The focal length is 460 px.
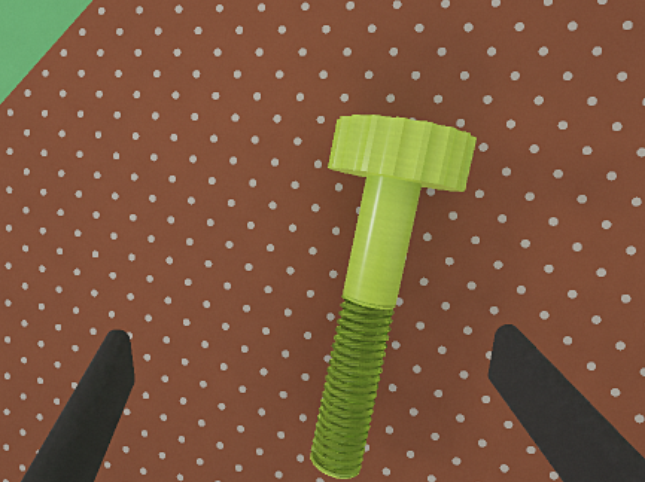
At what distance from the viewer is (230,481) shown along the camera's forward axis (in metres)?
0.211

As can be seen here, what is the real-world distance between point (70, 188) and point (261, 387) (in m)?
0.127

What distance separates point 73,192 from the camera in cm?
20.4

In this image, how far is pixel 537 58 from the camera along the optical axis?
0.186m

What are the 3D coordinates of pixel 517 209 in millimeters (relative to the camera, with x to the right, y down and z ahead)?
(75, -13, 191)

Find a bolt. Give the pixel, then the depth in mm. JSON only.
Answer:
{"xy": [377, 264], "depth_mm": 163}

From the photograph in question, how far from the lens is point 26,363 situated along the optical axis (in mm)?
214

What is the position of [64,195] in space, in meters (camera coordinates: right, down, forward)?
(-0.121, -0.021, 0.204)

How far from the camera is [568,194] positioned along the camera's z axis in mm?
190

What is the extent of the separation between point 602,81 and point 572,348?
0.337 ft

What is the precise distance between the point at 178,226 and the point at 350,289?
85 millimetres

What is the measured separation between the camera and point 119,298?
20.7 centimetres

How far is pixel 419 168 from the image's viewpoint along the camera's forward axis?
14.6 cm

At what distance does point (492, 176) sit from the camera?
0.626 feet
